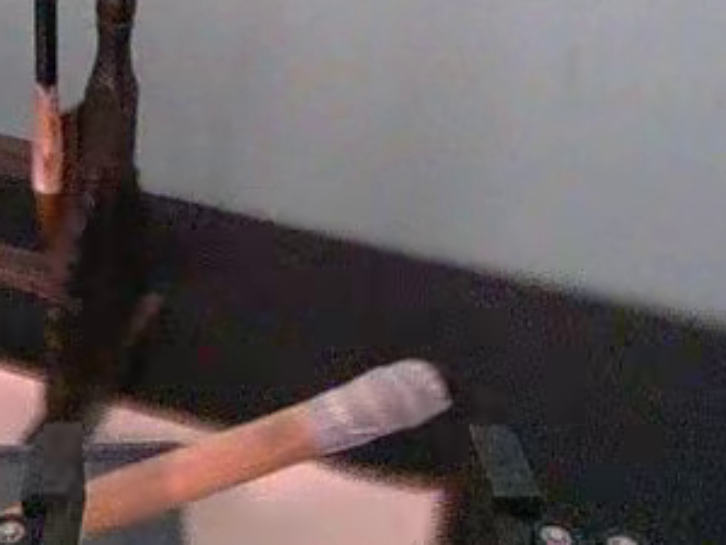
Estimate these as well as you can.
Which is nearer to us in this shot, point 30,93 or point 102,359? Tell me briefly.
Answer: Point 102,359 is the nearer one.
distance camera point 260,301
Tell me briefly.
Answer: I'd estimate 443 mm.
What is the direct line distance between point 543,209 and point 30,93? Tell me briefly.
Answer: Around 275 mm, point to point.
What's the z-distance of point 683,485 from the camera? Tell me briefly.
Answer: Point 683,485 sits about 387 mm away.
Let me know the depth of point 543,209. Tell me briefly.
Answer: Maybe 472 mm.
